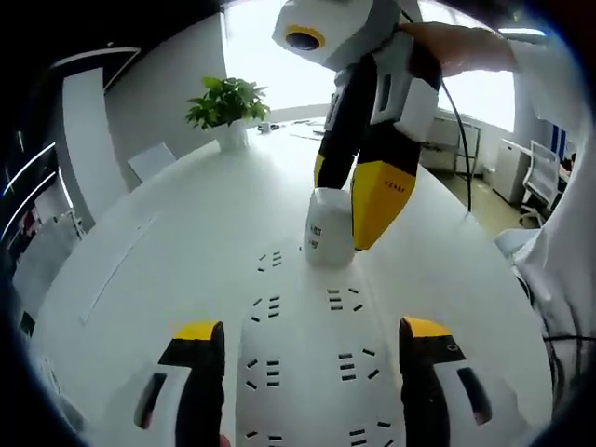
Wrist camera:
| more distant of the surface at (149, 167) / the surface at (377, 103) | surface at (149, 167) |
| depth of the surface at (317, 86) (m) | 1.753 |
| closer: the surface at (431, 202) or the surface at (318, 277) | surface at (318, 277) |
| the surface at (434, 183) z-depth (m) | 0.294 |
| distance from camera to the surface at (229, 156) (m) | 0.655 |
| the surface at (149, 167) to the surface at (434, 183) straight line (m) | 1.378 |
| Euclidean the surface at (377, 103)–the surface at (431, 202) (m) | 0.213 |
